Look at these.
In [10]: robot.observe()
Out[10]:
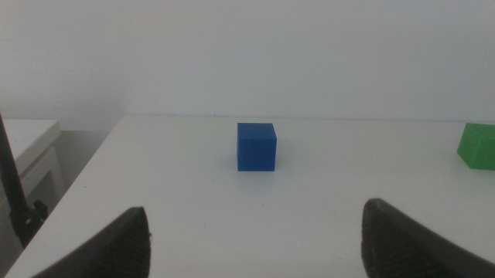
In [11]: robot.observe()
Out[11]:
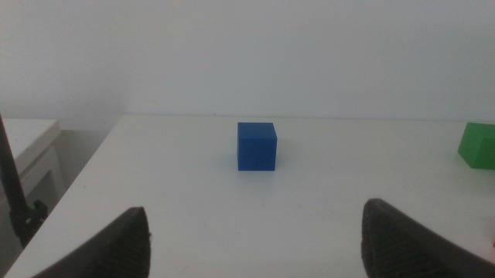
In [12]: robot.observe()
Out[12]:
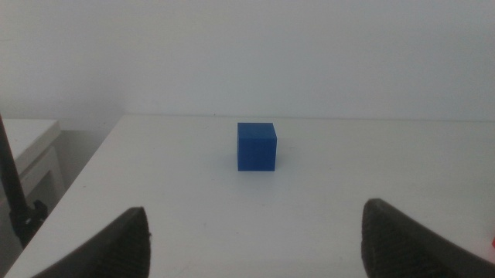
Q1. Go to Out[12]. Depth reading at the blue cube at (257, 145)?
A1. Roughly 47.0 centimeters.

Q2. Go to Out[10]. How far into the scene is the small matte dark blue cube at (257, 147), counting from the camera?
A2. Looks like 47.0 centimeters.

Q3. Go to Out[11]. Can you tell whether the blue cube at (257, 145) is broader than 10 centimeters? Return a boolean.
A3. false

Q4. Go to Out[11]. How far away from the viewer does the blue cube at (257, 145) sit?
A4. 46.9 centimeters from the camera.

